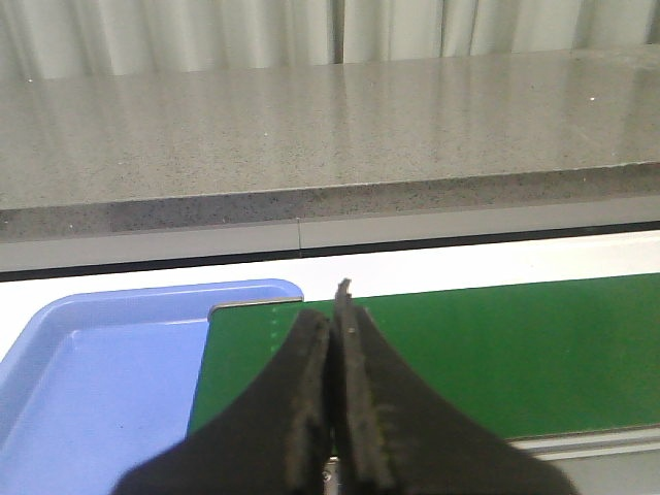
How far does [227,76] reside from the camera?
1073mm

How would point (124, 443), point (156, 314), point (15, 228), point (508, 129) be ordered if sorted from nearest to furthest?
point (124, 443) < point (156, 314) < point (15, 228) < point (508, 129)

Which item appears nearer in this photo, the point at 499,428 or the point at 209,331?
the point at 499,428

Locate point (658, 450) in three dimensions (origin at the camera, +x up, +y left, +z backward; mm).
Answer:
(-144, -209, -323)

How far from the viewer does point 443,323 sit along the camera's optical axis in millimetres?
401

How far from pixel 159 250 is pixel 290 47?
702 mm

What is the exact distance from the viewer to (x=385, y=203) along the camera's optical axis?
0.591 metres

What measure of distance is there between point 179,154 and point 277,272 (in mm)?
225

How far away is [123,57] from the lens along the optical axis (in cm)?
108.7

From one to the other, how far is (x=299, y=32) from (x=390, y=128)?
0.499 metres

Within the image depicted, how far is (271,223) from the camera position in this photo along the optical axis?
0.597 m

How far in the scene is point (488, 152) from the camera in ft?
2.111

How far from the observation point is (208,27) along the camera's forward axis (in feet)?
3.640

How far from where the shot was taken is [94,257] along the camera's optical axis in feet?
1.995

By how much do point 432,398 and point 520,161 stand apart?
0.587 metres

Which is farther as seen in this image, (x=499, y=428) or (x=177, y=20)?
(x=177, y=20)

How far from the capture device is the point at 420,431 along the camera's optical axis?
0.213ft

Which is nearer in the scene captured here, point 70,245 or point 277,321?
point 277,321

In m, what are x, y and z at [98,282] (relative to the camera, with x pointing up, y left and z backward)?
(-0.067, 0.271, -0.594)

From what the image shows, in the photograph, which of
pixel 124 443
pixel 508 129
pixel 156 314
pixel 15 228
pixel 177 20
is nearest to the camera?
pixel 124 443

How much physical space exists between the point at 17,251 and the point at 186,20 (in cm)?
68.4

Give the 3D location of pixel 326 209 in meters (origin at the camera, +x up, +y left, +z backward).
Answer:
(0.017, 0.005, -0.590)

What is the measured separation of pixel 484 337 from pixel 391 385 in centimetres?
33.2
